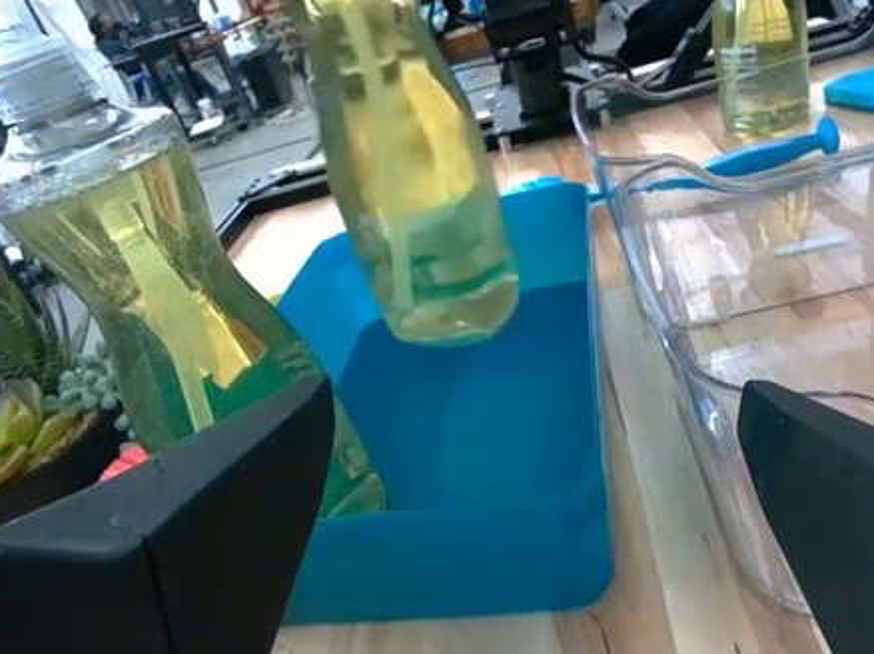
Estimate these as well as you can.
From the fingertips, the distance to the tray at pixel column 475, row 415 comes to 254 millimeters.
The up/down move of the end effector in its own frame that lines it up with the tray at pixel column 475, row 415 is 127 millimeters down.
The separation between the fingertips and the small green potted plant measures 334 millimeters.
